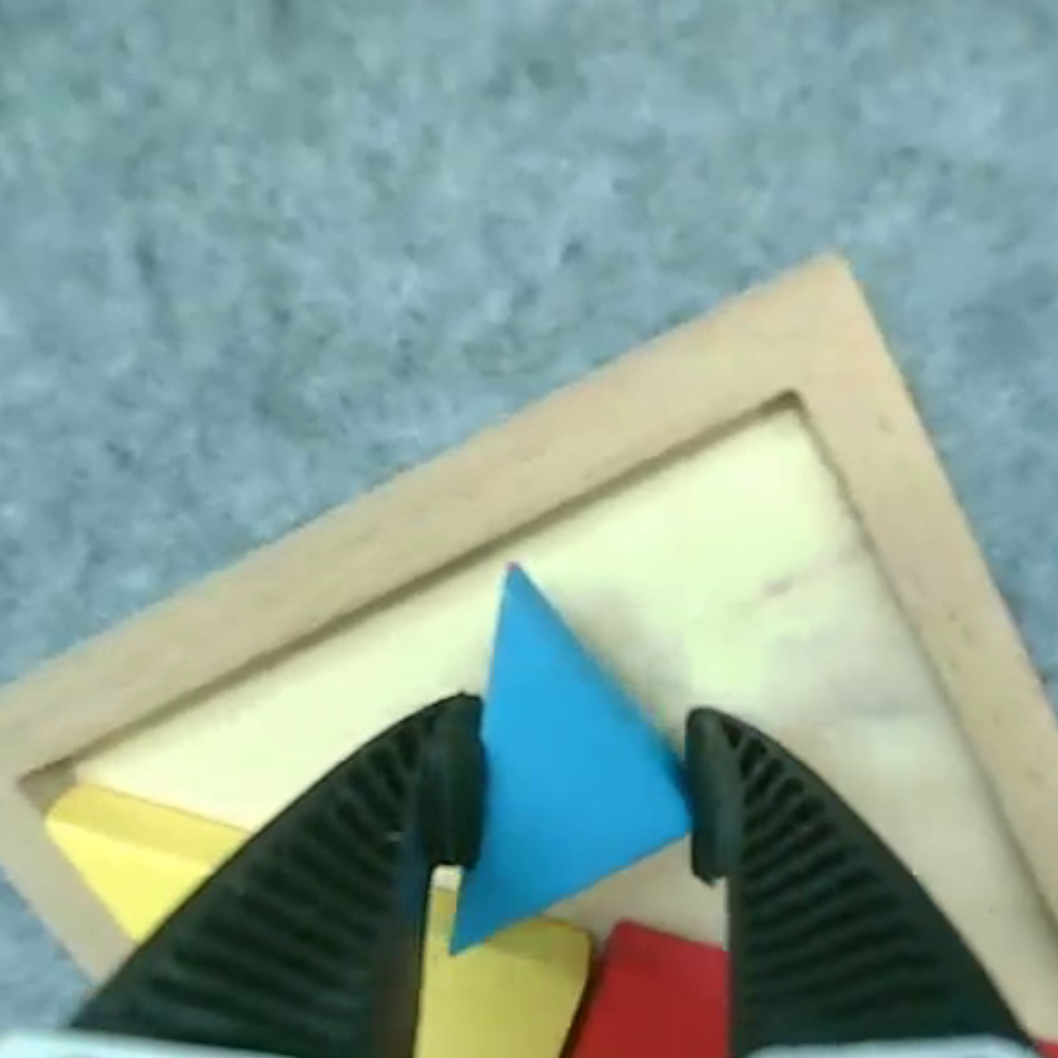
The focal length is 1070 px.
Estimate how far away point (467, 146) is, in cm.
11.1
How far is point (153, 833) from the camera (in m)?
0.140
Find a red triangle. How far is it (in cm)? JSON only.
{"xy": [655, 1021], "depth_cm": 13.2}
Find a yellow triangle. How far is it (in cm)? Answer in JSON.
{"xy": [488, 1009], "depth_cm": 13.7}
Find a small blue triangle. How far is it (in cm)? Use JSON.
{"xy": [559, 759], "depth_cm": 11.1}
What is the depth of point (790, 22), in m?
0.104
